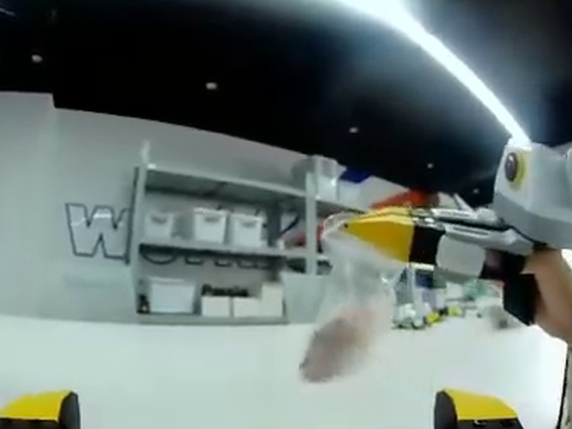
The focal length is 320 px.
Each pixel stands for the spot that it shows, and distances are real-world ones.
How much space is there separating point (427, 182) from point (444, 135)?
1247 millimetres

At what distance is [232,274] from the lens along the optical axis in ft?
10.109

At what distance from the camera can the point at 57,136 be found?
2.364 metres

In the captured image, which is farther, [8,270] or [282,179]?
[282,179]

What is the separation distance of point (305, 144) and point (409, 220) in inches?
138.83

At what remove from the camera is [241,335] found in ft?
3.179

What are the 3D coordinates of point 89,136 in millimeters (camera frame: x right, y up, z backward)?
(-1794, 780, -2560)

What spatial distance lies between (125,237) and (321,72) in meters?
2.225

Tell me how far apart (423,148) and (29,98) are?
4360mm

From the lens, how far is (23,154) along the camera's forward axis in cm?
212.1

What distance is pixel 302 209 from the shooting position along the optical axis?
132.28 inches

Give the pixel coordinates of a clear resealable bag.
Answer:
[337,327]

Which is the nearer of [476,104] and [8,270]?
[8,270]

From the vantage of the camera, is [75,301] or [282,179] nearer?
[75,301]

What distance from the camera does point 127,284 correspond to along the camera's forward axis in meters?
1.356

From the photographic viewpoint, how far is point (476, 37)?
6.788 ft

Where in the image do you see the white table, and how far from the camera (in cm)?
(174,393), 32.2 cm

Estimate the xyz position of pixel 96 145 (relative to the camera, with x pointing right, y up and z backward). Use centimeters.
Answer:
(-171.9, 68.6, -259.3)

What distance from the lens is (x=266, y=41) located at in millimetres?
2262
